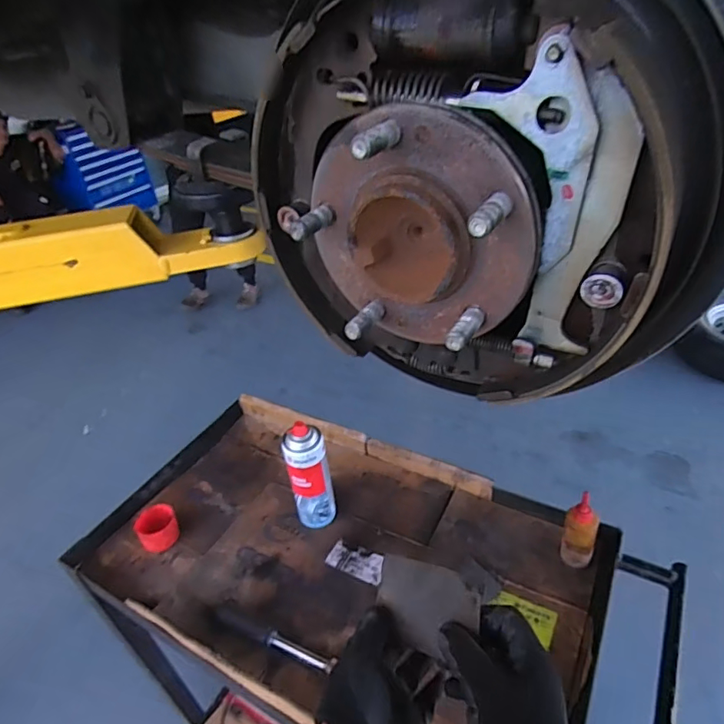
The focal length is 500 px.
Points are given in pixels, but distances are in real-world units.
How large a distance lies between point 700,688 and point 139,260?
1551 millimetres

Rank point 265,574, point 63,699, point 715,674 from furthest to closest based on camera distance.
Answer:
point 63,699, point 715,674, point 265,574

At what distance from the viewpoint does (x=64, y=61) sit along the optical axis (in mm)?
580

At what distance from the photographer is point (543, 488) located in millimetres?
1786

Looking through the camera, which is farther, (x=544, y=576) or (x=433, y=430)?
(x=433, y=430)

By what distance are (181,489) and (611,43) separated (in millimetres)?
963

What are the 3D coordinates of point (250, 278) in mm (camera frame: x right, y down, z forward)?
(-604, -450, 2724)

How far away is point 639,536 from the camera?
5.070ft

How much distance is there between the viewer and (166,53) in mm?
614

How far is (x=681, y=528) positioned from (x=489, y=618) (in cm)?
151.6

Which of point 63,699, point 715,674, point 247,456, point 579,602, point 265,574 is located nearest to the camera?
point 579,602

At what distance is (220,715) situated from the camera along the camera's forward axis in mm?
1248

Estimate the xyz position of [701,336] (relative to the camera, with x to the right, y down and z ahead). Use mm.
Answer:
(1475, -112, 2194)

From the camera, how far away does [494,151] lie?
9.38 inches

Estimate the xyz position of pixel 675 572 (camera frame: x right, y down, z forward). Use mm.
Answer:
(454, 306, 732)

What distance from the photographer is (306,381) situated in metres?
2.472

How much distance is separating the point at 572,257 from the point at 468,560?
63.6 cm

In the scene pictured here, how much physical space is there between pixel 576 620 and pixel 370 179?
27.06 inches

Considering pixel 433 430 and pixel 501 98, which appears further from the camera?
pixel 433 430

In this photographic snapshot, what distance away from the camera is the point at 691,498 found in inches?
67.00

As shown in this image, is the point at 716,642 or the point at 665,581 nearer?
the point at 665,581

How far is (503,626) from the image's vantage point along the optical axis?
402mm

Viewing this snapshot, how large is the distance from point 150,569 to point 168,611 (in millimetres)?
102
